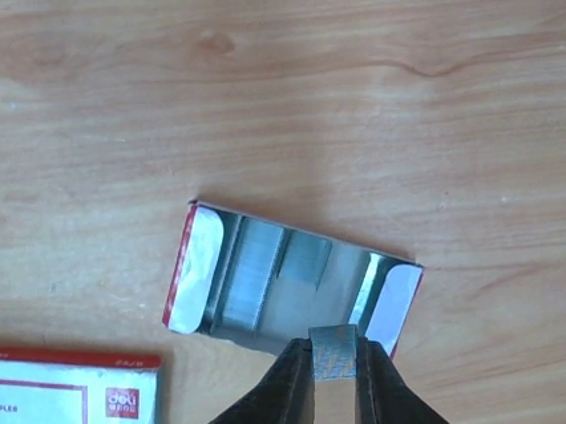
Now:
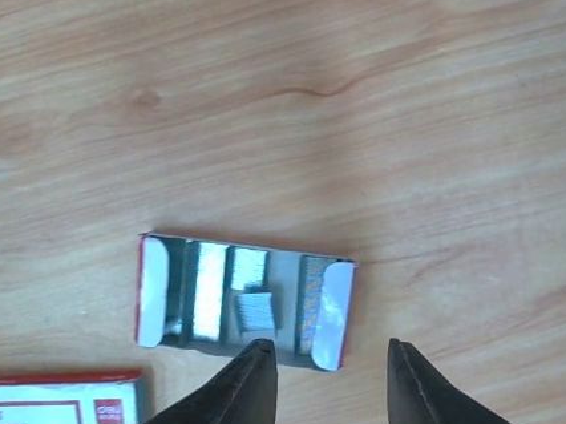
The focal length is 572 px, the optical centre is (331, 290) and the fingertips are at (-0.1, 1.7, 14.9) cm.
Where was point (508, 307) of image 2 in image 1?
out of view
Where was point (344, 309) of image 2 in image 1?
[402, 314]
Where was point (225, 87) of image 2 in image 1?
[313, 45]
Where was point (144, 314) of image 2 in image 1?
[180, 294]
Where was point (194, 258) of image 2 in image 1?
[244, 237]
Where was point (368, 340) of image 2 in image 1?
[419, 351]
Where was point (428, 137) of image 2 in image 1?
[526, 142]
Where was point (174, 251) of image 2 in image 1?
[228, 227]
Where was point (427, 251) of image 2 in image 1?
[500, 265]
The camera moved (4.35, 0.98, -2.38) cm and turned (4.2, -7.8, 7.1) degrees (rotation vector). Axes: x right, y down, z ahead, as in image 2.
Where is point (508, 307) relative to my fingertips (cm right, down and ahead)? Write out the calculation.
Same point in image 1: out of view, so can't triangulate
Depth by eye ≈ 19.8 cm
Right of the camera = (x − centre x) × depth / focal length = (508 − 331) × 19.8 / 572 = 6.1 cm
Down from the camera = (y − centre y) × depth / focal length = (307 − 290) × 19.8 / 572 = 0.6 cm
From the fingertips = (right, down, depth) − fingertips = (6.1, 0.6, 19.8) − (-0.1, 1.7, 14.9) = (6.2, -1.1, 4.9) cm
Between the fingers? no
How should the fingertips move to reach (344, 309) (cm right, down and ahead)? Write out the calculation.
Same point in image 1: (402, 314)
Lens distortion: small
Corrected for the turn = (402, 314) rotated by (-4.2, 7.8, -7.1) degrees = (489, 343)
Parallax in x = 489 − 344 = 145 px
Pixels from centre = 489 − 331 = 158 px
Depth = (focal length × move right − pixels from centre × move ahead) / parallax = (572 × 4.35 − 158 × (-2.38)) / 145 = (2488.2 − (-376.04)) / 145 = 2864.24 / 145 = 19.8 cm
Right of the camera = (x − centre x) × depth / focal length = (344 − 331) × 19.8 / 572 = 0.5 cm
Down from the camera = (y − centre y) × depth / focal length = (309 − 290) × 19.8 / 572 = 0.7 cm
From the fingertips = (right, down, depth) − fingertips = (0.5, 0.7, 19.8) − (-0.1, 1.7, 14.9) = (0.6, -1.0, 4.9) cm
Between the fingers? no
